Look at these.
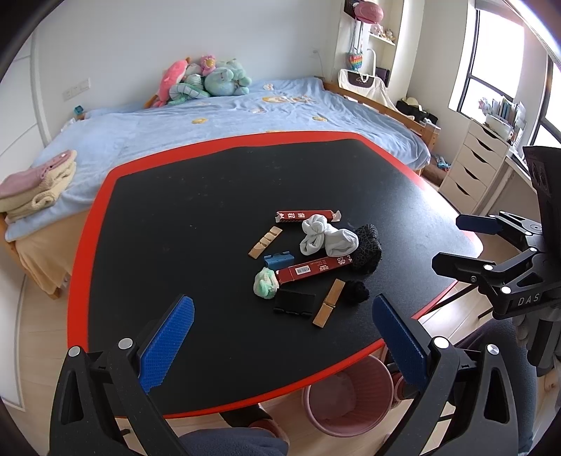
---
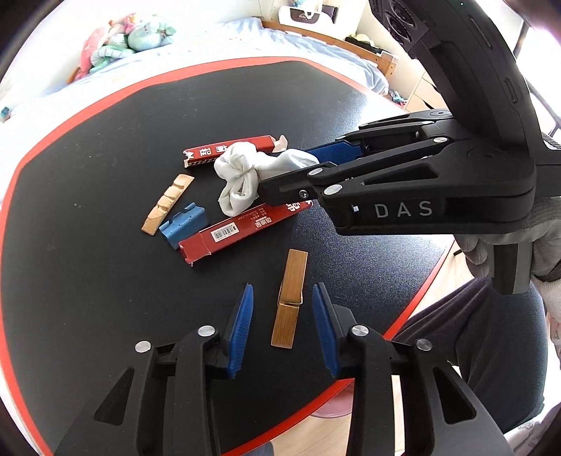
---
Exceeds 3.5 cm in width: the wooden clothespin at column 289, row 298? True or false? False.
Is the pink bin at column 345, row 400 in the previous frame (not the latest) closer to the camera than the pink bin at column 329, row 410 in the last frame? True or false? False.
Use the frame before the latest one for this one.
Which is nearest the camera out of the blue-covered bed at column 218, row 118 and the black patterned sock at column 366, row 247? The black patterned sock.
